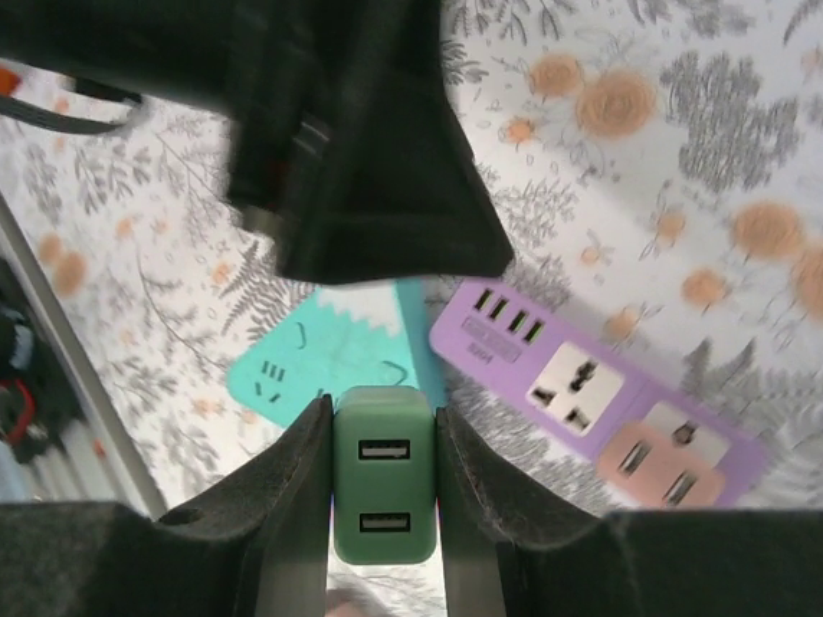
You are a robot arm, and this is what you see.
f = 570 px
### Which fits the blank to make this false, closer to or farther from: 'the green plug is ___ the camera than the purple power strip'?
farther from

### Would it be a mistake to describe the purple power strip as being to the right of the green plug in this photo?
no

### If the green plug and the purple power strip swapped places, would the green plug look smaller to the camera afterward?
yes

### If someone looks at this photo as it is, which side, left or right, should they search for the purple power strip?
right

